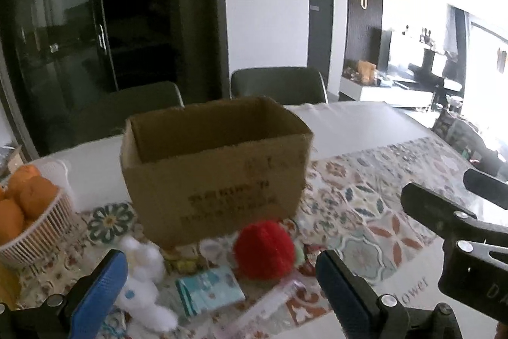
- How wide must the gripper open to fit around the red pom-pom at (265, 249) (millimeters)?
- About 78 millimeters
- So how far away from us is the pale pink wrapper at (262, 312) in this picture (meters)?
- About 0.242 meters
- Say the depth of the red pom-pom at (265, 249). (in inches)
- About 9.7 inches
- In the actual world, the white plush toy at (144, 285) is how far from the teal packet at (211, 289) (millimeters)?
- About 79 millimeters
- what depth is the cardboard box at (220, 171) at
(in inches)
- About 10.3 inches
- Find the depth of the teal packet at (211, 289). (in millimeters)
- About 256 millimeters
